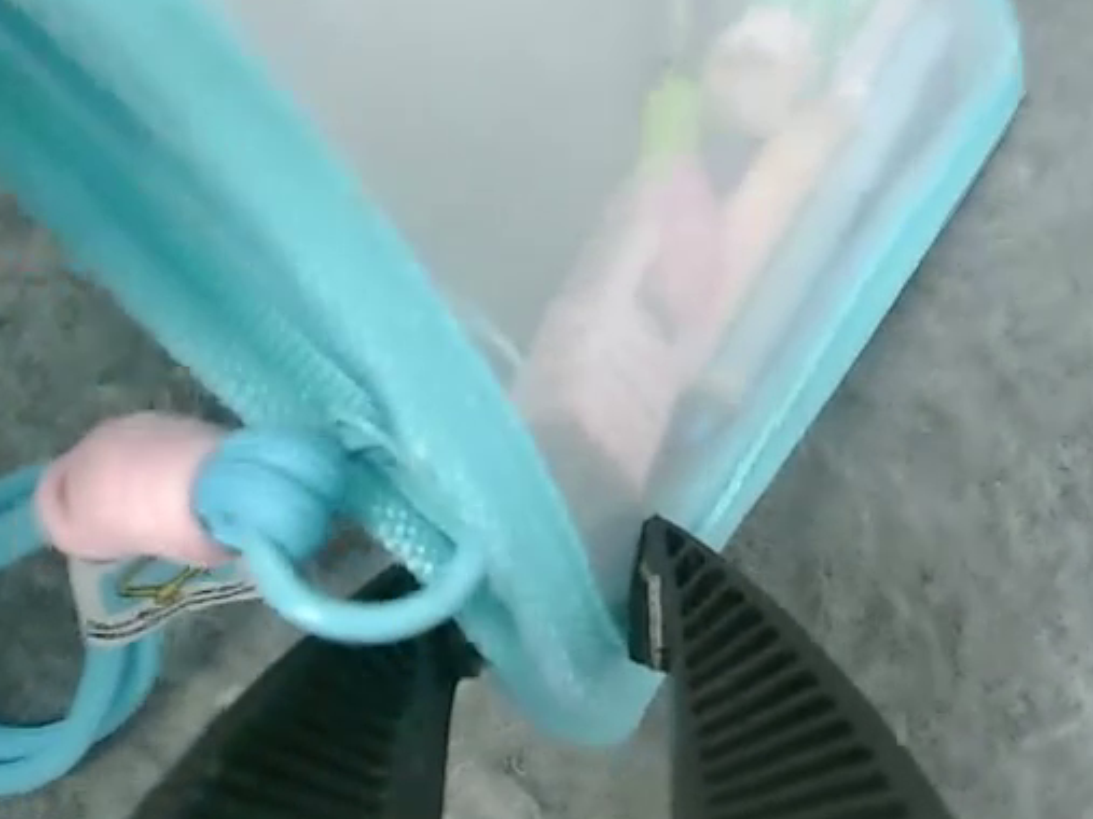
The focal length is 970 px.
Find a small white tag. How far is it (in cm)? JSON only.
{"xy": [126, 595], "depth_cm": 15.9}
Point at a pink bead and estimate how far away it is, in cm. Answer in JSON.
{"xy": [113, 498], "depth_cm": 10.4}
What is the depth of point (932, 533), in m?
0.22
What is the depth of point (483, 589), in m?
0.11
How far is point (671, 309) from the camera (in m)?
0.17
